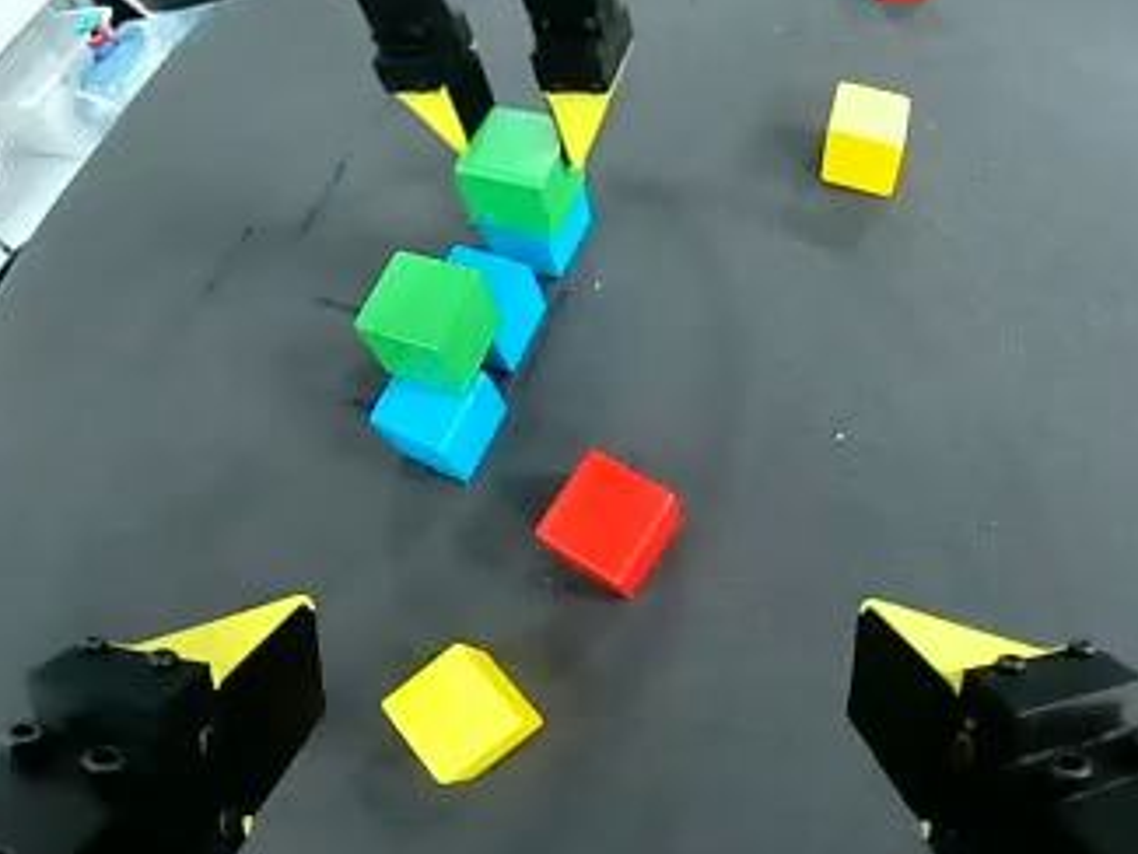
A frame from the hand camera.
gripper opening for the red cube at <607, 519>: 33 mm
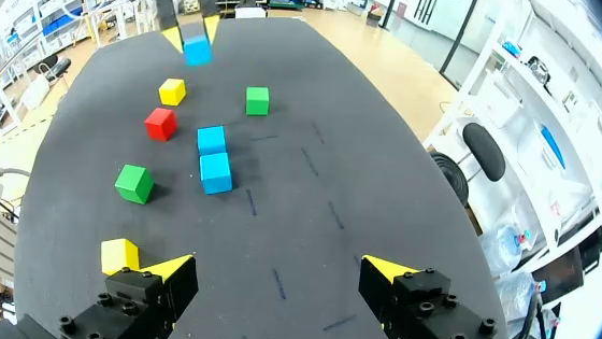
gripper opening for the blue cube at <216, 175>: 29 mm
